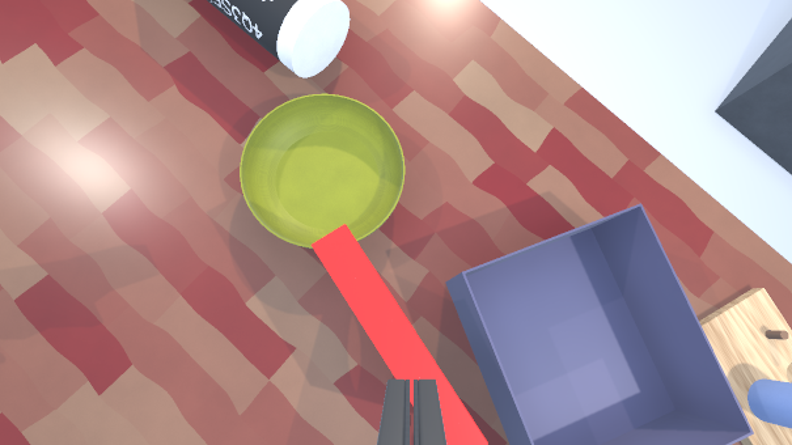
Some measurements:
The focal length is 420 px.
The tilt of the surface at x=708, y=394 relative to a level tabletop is 90 degrees.
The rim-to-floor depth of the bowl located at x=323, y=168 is 24 mm.
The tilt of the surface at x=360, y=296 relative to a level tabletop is 0 degrees.
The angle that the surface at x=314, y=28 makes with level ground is 90 degrees.
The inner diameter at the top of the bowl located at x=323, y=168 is 118 mm.
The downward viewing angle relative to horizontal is 76 degrees.
